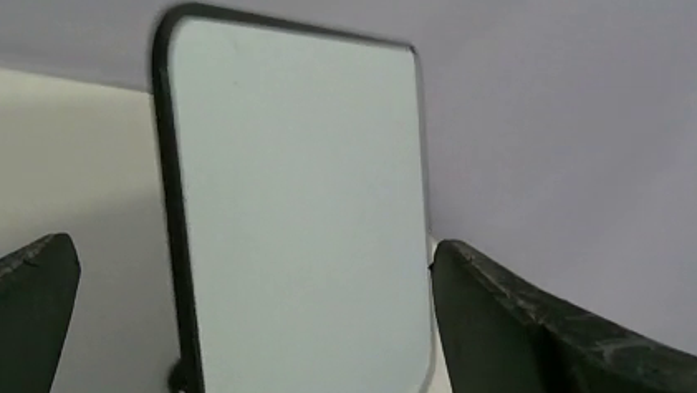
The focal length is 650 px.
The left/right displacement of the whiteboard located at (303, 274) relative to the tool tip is 1.9 centimeters to the right.
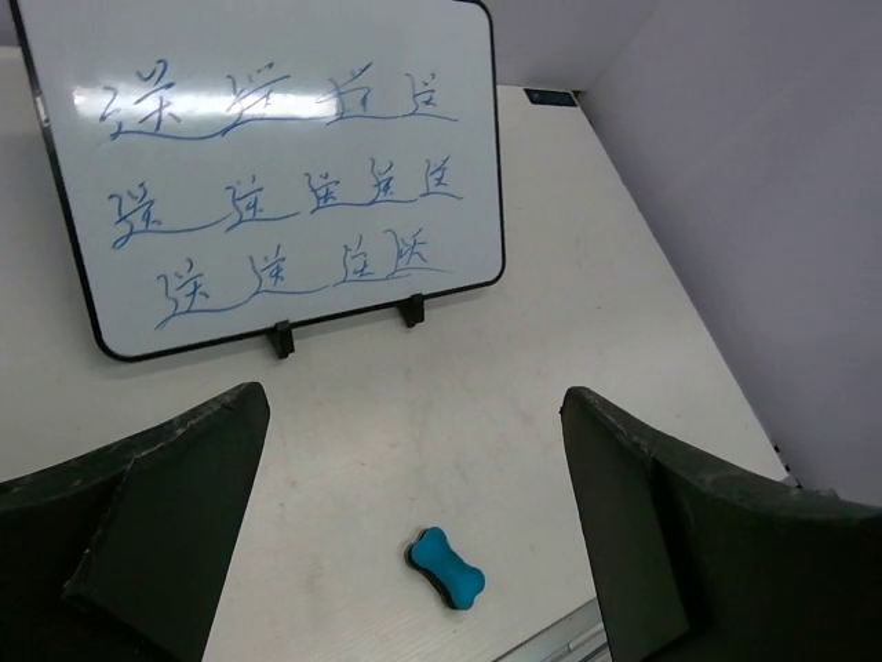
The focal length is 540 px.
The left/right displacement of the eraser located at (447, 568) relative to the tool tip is 1.9 centimeters to the right.
